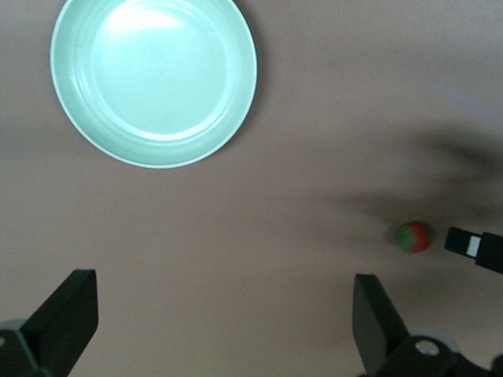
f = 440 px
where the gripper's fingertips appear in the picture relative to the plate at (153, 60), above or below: below
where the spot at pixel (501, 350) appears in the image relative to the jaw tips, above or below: below
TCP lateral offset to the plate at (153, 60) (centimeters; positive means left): +9.0
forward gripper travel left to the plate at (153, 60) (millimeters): 281
